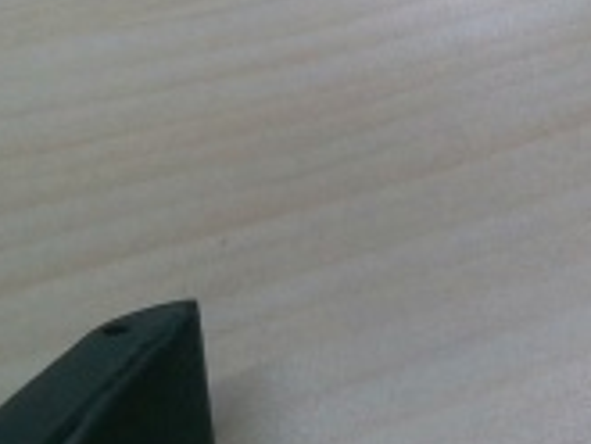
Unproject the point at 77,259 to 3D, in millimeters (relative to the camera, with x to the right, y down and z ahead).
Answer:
(-32, 6, 126)

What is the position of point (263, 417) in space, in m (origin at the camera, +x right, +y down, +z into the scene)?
(-0.004, 0.027, 0.106)

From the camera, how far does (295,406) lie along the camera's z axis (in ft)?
0.349

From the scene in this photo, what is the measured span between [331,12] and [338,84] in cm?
1.8

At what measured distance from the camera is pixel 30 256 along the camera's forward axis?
12.8 centimetres

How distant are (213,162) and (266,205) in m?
0.013

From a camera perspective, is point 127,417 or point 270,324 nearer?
point 127,417

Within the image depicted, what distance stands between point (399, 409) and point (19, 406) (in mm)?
50

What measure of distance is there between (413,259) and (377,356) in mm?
16

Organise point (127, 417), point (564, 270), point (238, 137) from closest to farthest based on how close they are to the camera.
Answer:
point (127, 417), point (564, 270), point (238, 137)

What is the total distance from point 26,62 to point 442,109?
0.074 metres

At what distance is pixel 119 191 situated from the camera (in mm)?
132

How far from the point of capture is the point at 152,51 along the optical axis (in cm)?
14.8

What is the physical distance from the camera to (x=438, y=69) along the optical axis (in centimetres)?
13.6

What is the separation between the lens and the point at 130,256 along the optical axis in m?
0.125

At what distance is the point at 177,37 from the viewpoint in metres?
0.149

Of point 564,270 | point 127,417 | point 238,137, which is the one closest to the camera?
point 127,417

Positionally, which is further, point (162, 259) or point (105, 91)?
point (105, 91)

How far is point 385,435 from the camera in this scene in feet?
0.334

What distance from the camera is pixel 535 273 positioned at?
11.1cm

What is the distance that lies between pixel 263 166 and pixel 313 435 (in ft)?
0.151

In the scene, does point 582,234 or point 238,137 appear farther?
point 238,137

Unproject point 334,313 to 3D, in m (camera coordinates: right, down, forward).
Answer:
(0.006, 0.013, 0.113)
